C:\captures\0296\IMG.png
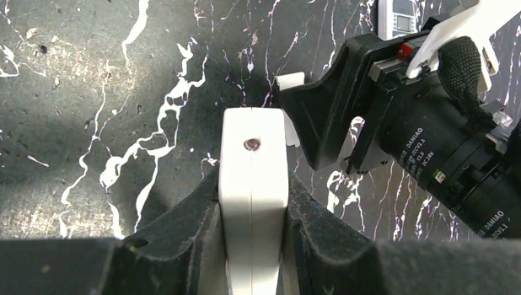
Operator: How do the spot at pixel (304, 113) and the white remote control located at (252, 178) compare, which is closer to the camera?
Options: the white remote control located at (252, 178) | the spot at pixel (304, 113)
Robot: the white remote control located at (252, 178)
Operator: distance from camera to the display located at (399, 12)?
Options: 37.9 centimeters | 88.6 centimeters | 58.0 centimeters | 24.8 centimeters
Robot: 37.9 centimeters
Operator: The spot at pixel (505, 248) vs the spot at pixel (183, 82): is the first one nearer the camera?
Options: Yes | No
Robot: Yes
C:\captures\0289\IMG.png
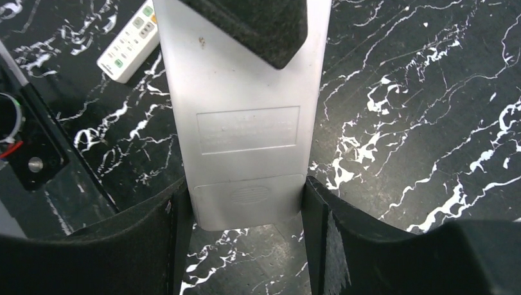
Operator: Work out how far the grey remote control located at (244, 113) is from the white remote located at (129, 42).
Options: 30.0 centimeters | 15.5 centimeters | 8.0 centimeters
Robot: 30.0 centimeters
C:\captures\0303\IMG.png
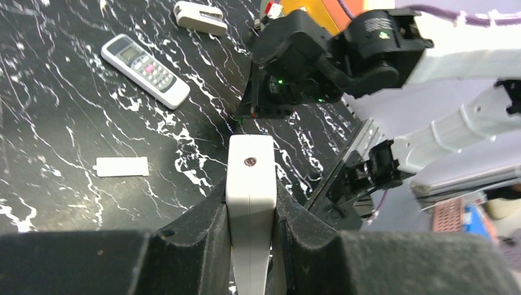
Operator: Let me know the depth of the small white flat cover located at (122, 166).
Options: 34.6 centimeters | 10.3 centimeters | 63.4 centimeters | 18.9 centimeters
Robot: 34.6 centimeters
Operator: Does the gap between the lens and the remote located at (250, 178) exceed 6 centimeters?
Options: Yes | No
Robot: Yes
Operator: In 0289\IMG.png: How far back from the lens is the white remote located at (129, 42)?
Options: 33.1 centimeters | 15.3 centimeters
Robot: 33.1 centimeters
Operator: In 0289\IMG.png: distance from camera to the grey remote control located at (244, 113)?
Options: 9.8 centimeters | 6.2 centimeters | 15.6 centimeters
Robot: 9.8 centimeters
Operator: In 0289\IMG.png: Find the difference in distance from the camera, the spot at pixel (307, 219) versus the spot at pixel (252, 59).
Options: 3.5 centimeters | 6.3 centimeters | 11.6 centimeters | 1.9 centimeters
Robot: 3.5 centimeters
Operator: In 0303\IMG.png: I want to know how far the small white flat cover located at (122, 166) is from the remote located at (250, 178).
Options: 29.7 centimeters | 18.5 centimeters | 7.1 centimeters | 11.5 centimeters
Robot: 29.7 centimeters
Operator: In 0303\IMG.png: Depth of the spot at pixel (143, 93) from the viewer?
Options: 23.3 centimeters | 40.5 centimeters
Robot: 40.5 centimeters
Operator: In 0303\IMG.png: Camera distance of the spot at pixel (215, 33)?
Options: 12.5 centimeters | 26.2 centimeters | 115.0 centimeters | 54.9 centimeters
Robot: 54.9 centimeters
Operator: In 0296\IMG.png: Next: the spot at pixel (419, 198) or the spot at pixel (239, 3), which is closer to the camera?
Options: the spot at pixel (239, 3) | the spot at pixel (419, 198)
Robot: the spot at pixel (239, 3)
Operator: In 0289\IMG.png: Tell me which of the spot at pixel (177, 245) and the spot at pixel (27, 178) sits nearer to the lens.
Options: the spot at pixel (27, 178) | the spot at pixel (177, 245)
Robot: the spot at pixel (177, 245)
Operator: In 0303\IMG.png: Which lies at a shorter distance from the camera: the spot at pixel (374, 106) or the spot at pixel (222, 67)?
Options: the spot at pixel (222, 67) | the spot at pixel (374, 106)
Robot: the spot at pixel (222, 67)
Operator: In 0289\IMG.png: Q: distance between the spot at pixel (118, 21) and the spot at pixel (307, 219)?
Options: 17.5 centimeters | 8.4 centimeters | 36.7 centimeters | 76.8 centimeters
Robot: 36.7 centimeters
